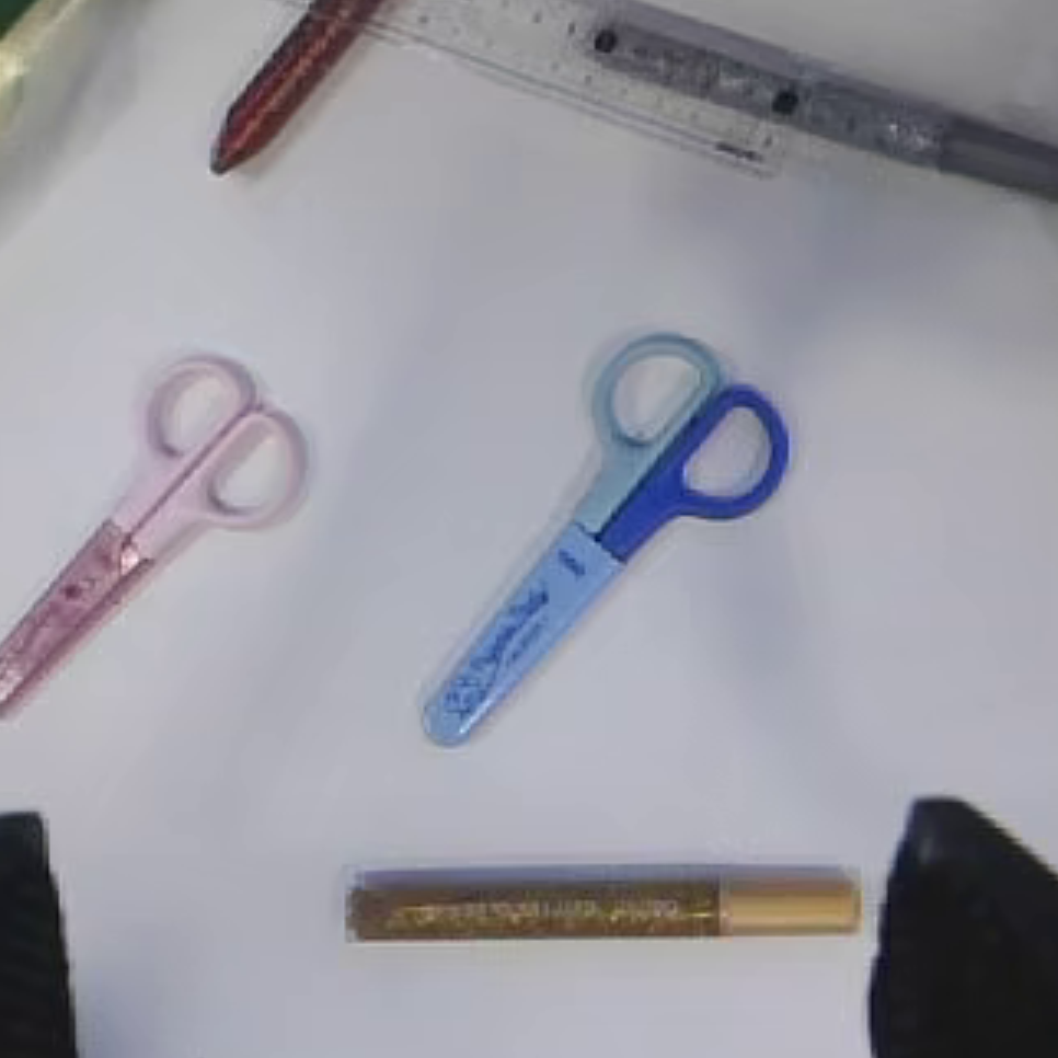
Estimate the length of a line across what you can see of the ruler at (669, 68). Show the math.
Real span ≈ 3.0 cm
Endpoints: (649, 129), (686, 17)
Span in the image = √((686 − 649)² + (129 − 17)²) = 118 px
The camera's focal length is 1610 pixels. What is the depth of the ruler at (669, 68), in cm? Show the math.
Distance from the camera = focal length × real span / span in the image = 1610 × 3.0 / 118 = 40.9 cm
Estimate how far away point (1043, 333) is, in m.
0.394
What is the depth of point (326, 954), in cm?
43.3
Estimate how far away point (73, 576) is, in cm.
45.9
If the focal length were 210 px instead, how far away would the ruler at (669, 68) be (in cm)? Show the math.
Distance from the camera = focal length × real span / span in the image = 210 × 3.0 / 118 = 5.3 cm
